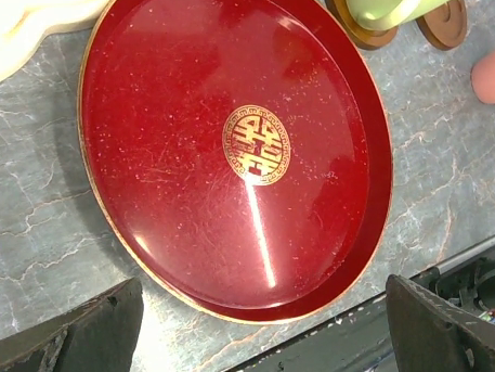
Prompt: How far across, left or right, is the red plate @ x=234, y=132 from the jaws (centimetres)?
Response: Around 2.6 cm to the left.

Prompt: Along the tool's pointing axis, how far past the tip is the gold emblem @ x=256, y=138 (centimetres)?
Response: About 22.1 cm, forward only.

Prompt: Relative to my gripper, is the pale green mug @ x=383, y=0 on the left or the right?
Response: Right, I think.

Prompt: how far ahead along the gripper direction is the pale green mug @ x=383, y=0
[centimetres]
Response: Around 35.0 cm forward.

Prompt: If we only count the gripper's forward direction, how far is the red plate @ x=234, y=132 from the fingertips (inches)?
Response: Approx. 8.5 in.

